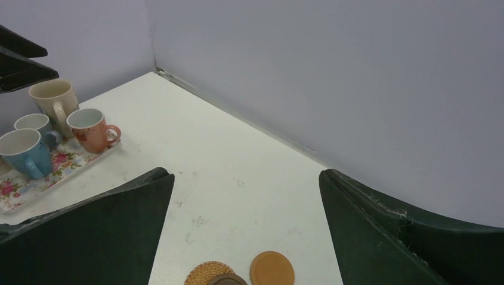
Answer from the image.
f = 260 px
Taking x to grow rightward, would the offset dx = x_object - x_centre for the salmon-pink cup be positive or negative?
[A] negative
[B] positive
[A]
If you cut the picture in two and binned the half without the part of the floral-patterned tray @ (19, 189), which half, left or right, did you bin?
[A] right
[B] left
[A]
